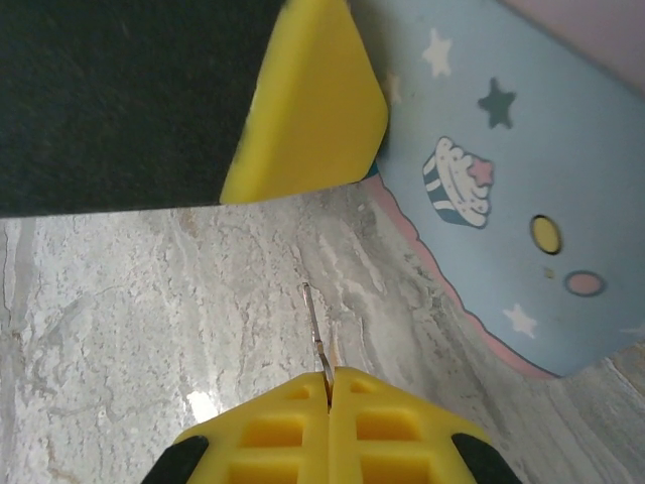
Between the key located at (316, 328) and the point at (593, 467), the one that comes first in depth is the point at (593, 467).
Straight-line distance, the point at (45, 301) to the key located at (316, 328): 5 inches.
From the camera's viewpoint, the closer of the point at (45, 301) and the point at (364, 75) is the point at (364, 75).
